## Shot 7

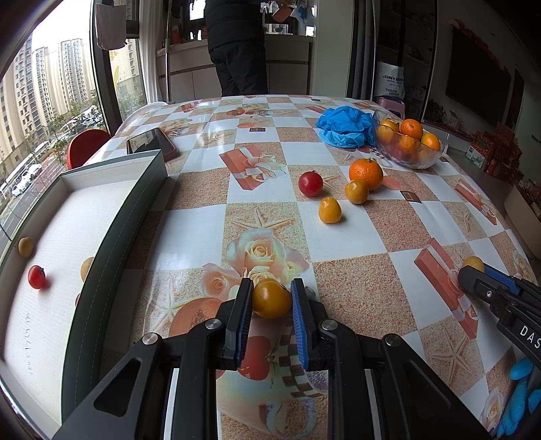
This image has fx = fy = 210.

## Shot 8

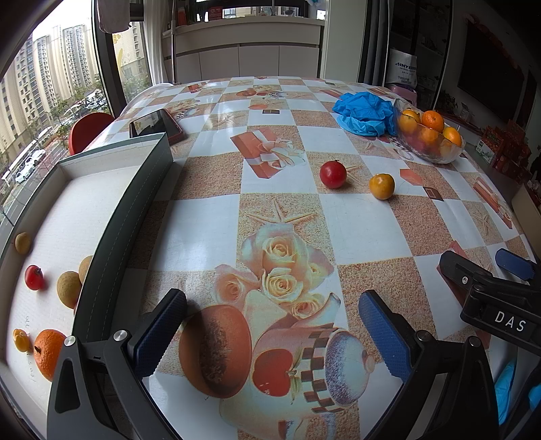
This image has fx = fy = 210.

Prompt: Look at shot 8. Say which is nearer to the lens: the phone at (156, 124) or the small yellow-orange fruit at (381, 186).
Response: The small yellow-orange fruit.

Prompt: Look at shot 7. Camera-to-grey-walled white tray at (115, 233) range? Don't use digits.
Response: Twelve centimetres.

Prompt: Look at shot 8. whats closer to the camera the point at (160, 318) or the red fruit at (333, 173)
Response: The point at (160, 318).

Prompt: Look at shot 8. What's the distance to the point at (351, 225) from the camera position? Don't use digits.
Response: Fifteen centimetres.

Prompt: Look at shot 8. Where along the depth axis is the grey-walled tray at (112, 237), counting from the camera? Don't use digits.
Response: Ten centimetres.

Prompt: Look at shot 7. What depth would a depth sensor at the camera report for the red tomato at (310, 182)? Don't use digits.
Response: Eighteen centimetres.

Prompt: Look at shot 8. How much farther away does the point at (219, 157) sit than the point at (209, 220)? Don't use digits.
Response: Five centimetres.

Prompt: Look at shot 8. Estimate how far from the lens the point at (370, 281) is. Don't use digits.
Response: Twelve centimetres.

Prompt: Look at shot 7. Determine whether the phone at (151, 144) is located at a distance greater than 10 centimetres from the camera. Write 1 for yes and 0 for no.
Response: 1

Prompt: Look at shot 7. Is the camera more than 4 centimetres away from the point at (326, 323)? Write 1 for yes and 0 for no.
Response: 1

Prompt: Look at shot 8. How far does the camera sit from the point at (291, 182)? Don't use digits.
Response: Seventeen centimetres.

